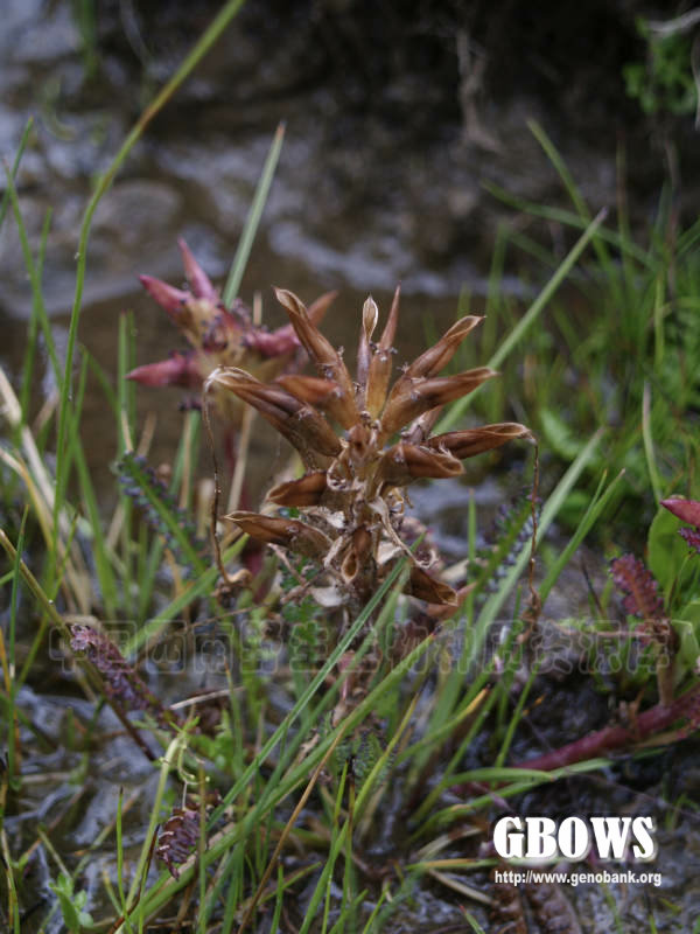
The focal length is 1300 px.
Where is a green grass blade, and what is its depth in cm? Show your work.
Location: (526, 319)
Opposite edges: (440, 433), (606, 211)
Size in pixels = sqrt((606 - 440)^2 + (433 - 211)^2) = 277 px
Physical size ≈ 4.6 cm
Depth = focal length * physical size / size in pixels = 1300 * 4.6 / 277 = 21.6 cm
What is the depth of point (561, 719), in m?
0.214
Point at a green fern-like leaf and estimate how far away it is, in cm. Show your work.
Location: (161, 511)
Opposite edges: (123, 457), (203, 572)
Size in pixels = sqrt((203 - 123)^2 + (572 - 457)^2) = 140 px
Physical size ≈ 2.2 cm
Depth = focal length * physical size / size in pixels = 1300 * 2.2 / 140 = 20.4 cm
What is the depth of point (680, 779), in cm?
20.3
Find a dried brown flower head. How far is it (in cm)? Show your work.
Location: (362, 450)
Opposite edges: (352, 592), (371, 300)
Size in pixels = sqrt((371 - 352)^2 + (592 - 300)^2) = 293 px
Physical size ≈ 3.7 cm
Depth = focal length * physical size / size in pixels = 1300 * 3.7 / 293 = 16.4 cm
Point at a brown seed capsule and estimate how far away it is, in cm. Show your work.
Location: (427, 396)
Opposite edges: (382, 416), (495, 370)
Size in pixels = sqrt((495 - 382)^2 + (416 - 370)^2) = 122 px
Physical size ≈ 1.5 cm
Depth = focal length * physical size / size in pixels = 1300 * 1.5 / 122 = 16.0 cm
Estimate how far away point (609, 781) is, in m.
0.204
